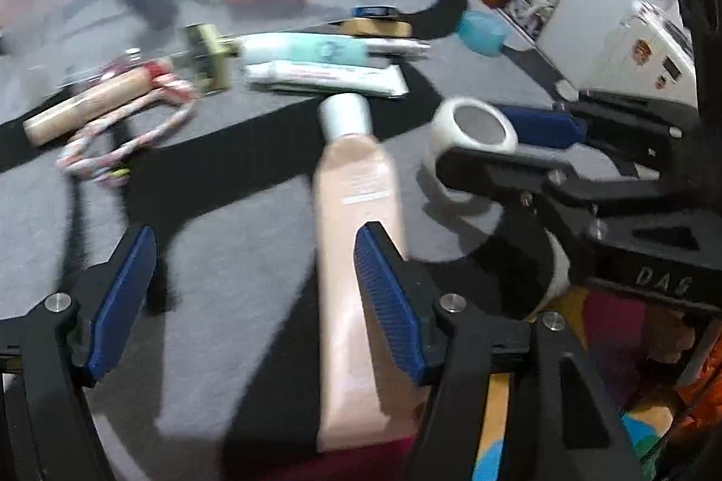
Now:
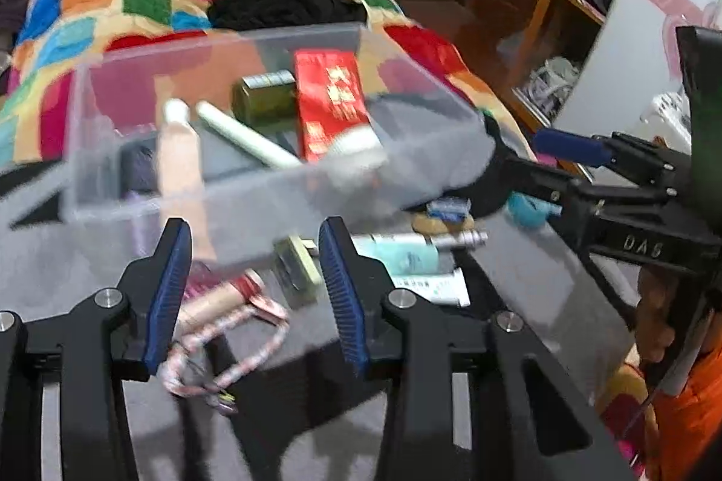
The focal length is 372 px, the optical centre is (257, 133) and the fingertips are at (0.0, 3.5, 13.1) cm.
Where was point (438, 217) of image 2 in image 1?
[365, 17]
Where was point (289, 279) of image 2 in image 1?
[201, 67]
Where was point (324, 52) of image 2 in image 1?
out of view
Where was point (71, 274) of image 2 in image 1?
[2, 95]
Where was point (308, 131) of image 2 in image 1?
out of view
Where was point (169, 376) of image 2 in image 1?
[68, 153]
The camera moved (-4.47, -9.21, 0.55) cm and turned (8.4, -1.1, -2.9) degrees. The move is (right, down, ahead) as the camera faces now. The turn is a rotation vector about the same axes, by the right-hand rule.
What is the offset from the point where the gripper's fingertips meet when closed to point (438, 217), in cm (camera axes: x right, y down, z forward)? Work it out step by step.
Match in image 1: (365, 17)
Lens distortion: too large to triangulate
Depth by eye ≈ 21.8 cm
Right of the camera ≈ 11.9 cm
Down from the camera ≈ 5.5 cm
From the fingertips = (right, down, depth) - fingertips = (11.9, 5.5, 21.8) - (0.0, 3.5, 13.1) = (11.9, 2.0, 8.7) cm
If I closed now, would that point be between the fingertips? no
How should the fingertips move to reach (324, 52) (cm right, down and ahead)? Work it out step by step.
Match in image 1: out of view, so can't triangulate
Depth by eye ≈ 32.0 cm
Right of the camera ≈ 5.9 cm
Down from the camera ≈ -7.2 cm
From the fingertips = (right, down, depth) - fingertips = (5.9, -7.2, 32.0) - (0.0, 3.5, 13.1) = (5.9, -10.7, 18.9) cm
If I closed now, would that point be between the fingertips? no
